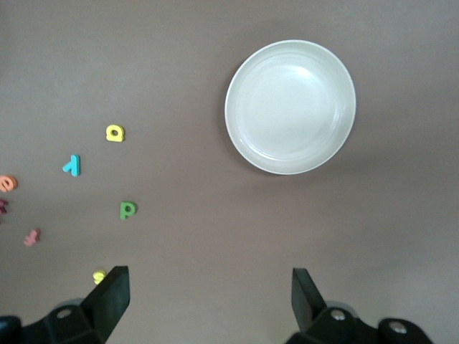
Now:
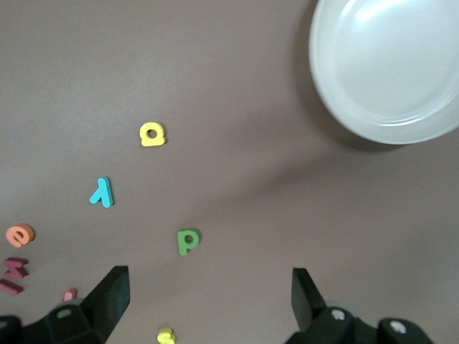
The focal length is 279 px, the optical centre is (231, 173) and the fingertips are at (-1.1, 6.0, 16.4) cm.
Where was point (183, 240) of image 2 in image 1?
[124, 209]
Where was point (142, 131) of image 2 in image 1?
[108, 130]
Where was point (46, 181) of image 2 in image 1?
[33, 149]
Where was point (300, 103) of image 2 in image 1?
[218, 133]
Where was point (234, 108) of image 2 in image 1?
[174, 127]
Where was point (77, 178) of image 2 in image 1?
[56, 152]
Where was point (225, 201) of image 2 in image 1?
[158, 187]
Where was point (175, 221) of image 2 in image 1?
[121, 194]
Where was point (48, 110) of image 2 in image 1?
[44, 101]
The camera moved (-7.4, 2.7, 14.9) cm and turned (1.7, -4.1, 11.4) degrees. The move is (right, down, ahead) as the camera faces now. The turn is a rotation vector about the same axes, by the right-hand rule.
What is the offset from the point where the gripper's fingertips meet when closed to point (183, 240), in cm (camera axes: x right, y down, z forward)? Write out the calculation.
Match in image 1: (124, 209)
Lens distortion: small
With the camera's turn undone = (124, 209) rotated by (-1.7, 4.1, -11.4) degrees = (155, 235)
Parallax in x = 155 - 183 = -28 px
Pixels from centre = 155 - 231 = -76 px
Depth = (focal length * move right - pixels from centre * move ahead) / parallax = (279 * (-7.4) - (-76) * 14.9) / (-28) = (-2064.6 - (-1132.4)) / (-28) = -932.2 / (-28) = 33.3 cm
Right of the camera = (x - centre x) * depth / focal length = (183 - 231) * 33.3 / 279 = -5.7 cm
Down from the camera = (y - centre y) * depth / focal length = (240 - 173) * 33.3 / 279 = 8.0 cm
Offset = (right, down, depth) - fingertips = (-5.7, 8.0, 33.3) - (-1.1, 6.0, 16.4) = (-4.6, 2.0, 16.9) cm
Between the fingers? no
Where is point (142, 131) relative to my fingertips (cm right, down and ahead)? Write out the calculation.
Match in image 1: (108, 130)
Lens distortion: small
With the camera's turn undone = (108, 130) rotated by (-1.7, 4.1, -11.4) degrees = (126, 162)
Parallax in y = 162 - 131 = 31 px
Pixels from centre = 162 - 173 = -11 px
Depth = (focal length * move down - pixels from centre * move ahead) / parallax = (279 * 2.7 - (-11) * 14.9) / 31 = (753.3 - (-163.9)) / 31 = 917.2 / 31 = 29.6 cm
Right of the camera = (x - centre x) * depth / focal length = (142 - 231) * 29.6 / 279 = -9.4 cm
Down from the camera = (y - centre y) * depth / focal length = (131 - 173) * 29.6 / 279 = -4.5 cm
Offset = (right, down, depth) - fingertips = (-9.4, -4.5, 29.6) - (-1.1, 6.0, 16.4) = (-8.3, -10.5, 13.2) cm
Between the fingers? no
